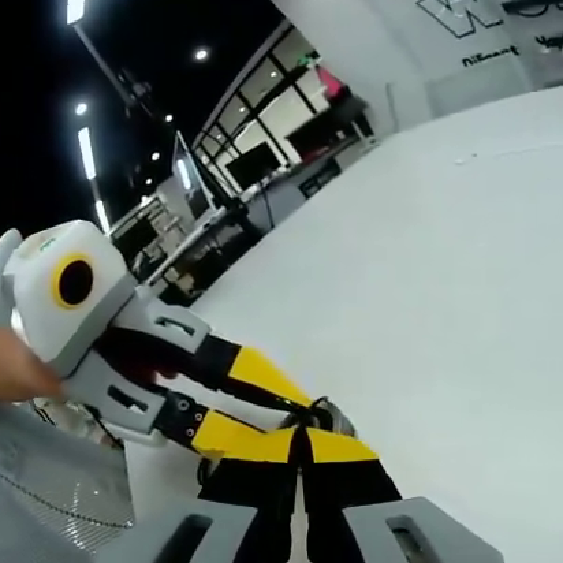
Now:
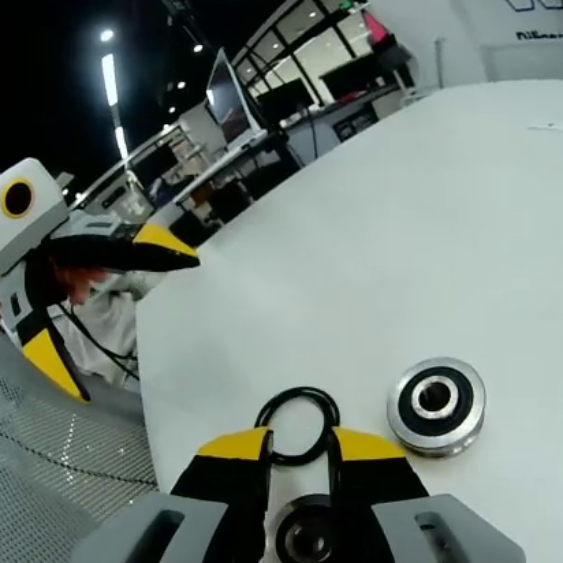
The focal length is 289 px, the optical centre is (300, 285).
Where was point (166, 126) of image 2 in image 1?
[144, 198]
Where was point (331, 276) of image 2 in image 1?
[266, 342]
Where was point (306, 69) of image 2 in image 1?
[272, 130]
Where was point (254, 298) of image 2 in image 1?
hidden
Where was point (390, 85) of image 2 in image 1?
[350, 137]
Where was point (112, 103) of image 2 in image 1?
[91, 176]
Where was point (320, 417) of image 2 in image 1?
hidden
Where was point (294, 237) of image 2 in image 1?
[245, 309]
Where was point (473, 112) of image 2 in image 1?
[412, 158]
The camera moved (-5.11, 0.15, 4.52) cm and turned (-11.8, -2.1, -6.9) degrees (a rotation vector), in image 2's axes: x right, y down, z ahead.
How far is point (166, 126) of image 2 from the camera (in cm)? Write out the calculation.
Same point in image 1: (144, 198)
Lens distortion: too large to triangulate
Depth by eye ≈ 376.0 cm
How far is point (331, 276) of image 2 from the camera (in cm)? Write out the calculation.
Same point in image 1: (266, 342)
Lens distortion: small
Corrected for the turn = (266, 342) rotated by (11.8, 2.1, 6.9) degrees = (274, 278)
Shift in x = 274 − 331 = -57 px
Pixels from centre = 274 − 300 = -26 px
Depth = (focal length × move right − pixels from centre × move ahead) ÷ shift = (289 × (-5.11) − (-26) × 4.52) ÷ (-57) = (-1476.79 − (-117.52)) ÷ (-57) = -1359.27 ÷ (-57) = 23.8 cm
